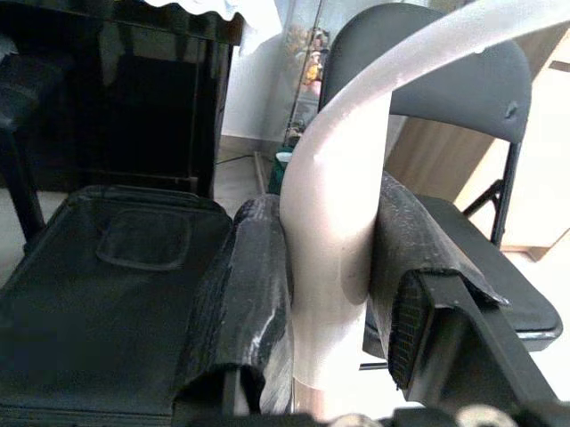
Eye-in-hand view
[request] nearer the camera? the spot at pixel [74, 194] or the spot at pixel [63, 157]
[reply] I'd say the spot at pixel [74, 194].
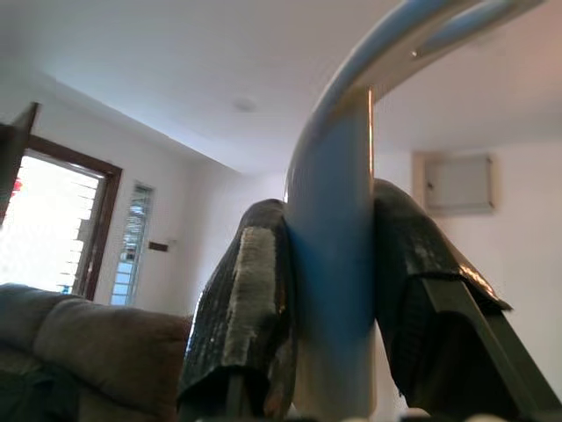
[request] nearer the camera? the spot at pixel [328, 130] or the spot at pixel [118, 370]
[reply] I'd say the spot at pixel [328, 130].
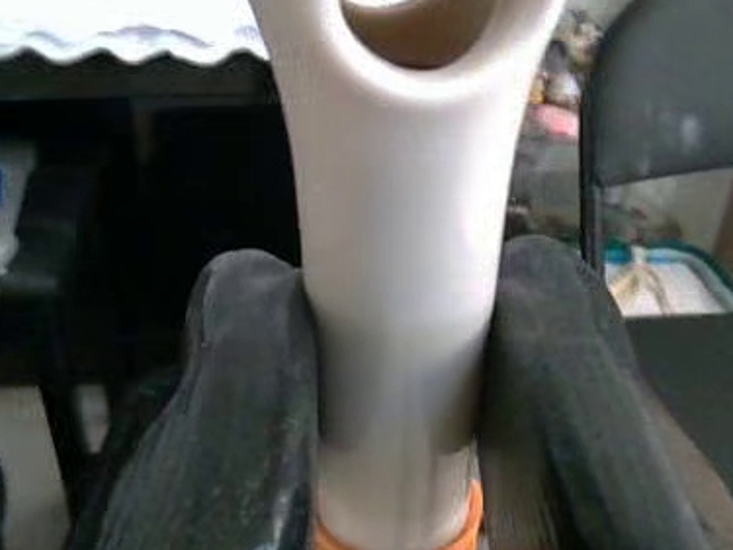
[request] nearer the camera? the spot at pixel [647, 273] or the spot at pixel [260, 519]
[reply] I'd say the spot at pixel [260, 519].
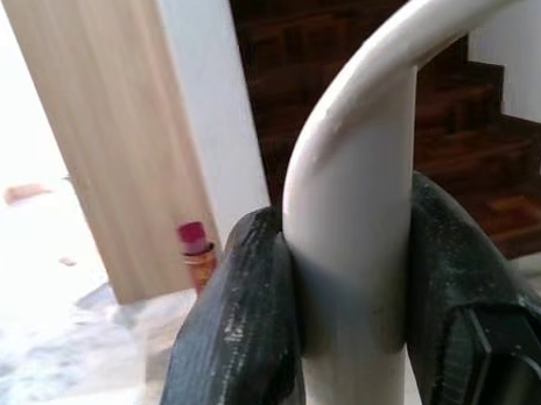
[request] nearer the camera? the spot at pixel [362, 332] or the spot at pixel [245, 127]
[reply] I'd say the spot at pixel [362, 332].
